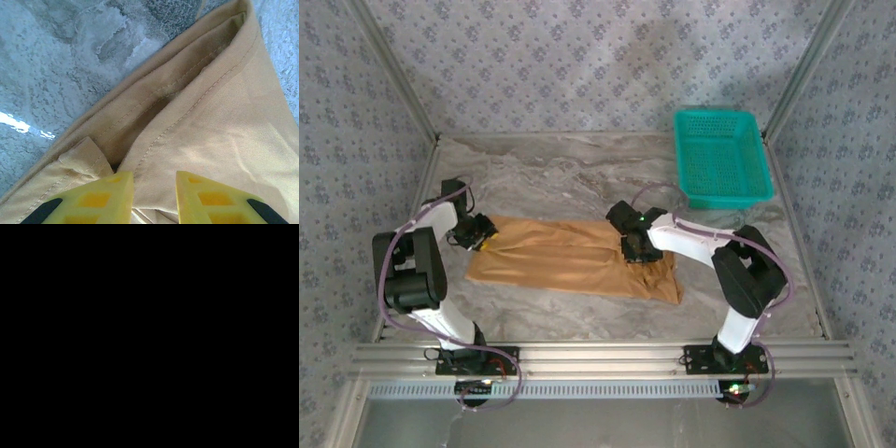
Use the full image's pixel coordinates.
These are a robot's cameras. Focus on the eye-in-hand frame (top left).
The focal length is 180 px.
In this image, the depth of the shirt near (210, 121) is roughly 0.099 m.
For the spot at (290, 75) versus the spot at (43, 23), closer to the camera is the spot at (43, 23).
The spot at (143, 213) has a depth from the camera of 0.116 m.
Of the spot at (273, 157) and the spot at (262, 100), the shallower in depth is the spot at (262, 100).
